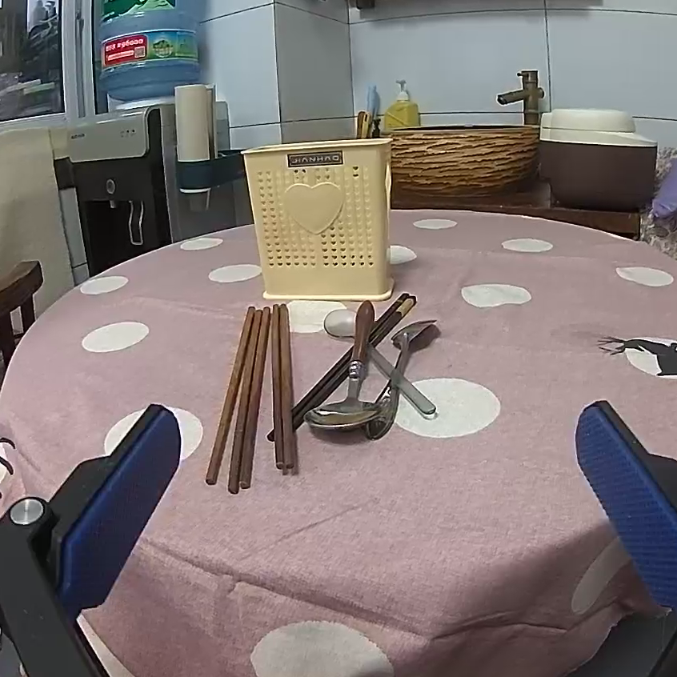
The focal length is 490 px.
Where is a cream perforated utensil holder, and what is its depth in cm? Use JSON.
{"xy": [319, 196], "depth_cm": 45.8}
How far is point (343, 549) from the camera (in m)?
0.194
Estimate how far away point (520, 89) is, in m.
1.257
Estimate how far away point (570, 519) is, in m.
0.197
